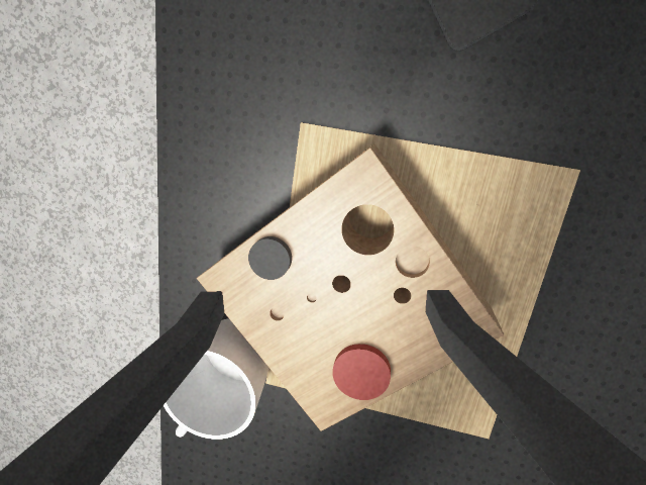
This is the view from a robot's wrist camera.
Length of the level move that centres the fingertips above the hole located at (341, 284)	70 mm
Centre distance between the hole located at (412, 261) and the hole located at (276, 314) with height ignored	127 mm
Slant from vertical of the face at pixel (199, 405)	6°
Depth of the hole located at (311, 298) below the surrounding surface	4 mm
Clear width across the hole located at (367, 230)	42 mm
